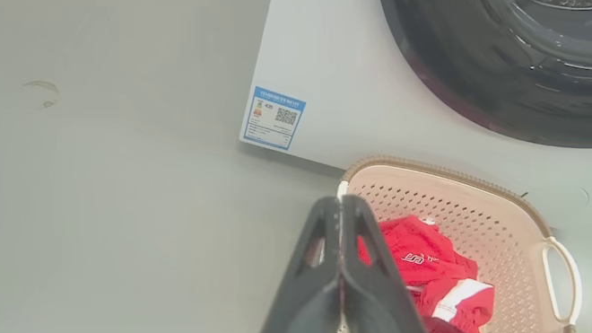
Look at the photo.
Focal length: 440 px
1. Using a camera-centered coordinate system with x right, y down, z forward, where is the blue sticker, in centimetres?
(-10.3, -9.5, 60.2)
